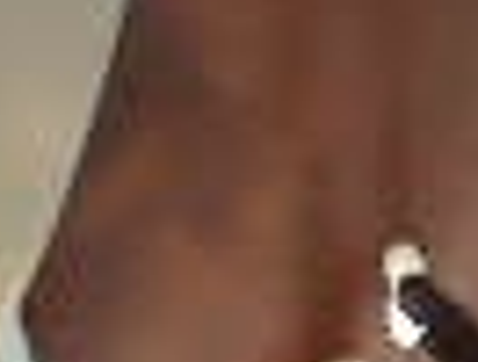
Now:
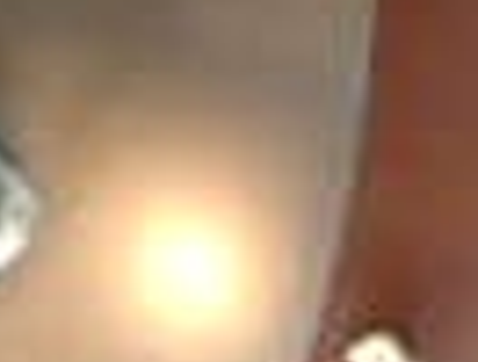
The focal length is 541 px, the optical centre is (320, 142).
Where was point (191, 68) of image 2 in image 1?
out of view
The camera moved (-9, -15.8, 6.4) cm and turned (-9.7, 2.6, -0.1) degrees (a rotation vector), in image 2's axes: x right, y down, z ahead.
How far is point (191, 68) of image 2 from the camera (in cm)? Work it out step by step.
Match in image 1: out of view, so can't triangulate
Depth by eye ≈ 9.8 cm
